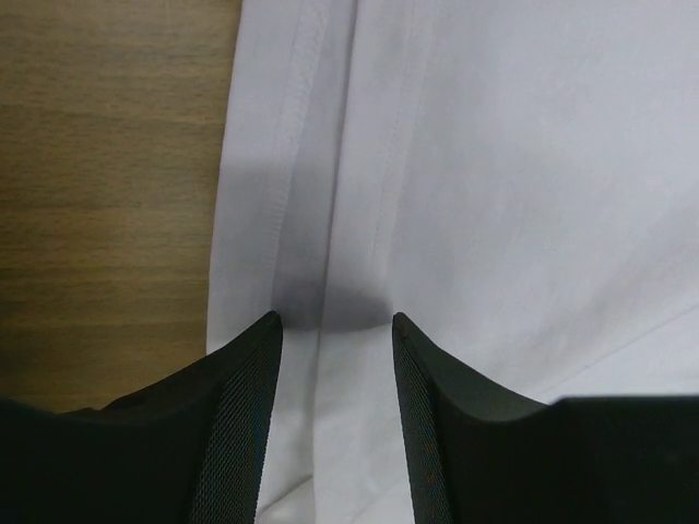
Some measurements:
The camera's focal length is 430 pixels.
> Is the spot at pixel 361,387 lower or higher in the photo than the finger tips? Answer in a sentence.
The spot at pixel 361,387 is lower in the photo.
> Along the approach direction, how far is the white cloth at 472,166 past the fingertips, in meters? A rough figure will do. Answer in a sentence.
Only counting the approach direction, the white cloth at 472,166 is forward of the fingertip plane by 0.03 m.
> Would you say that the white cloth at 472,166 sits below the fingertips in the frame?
No.
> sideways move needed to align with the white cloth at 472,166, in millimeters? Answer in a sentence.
The TCP must translate sideways to align with the white cloth at 472,166, by 44 mm to the right.
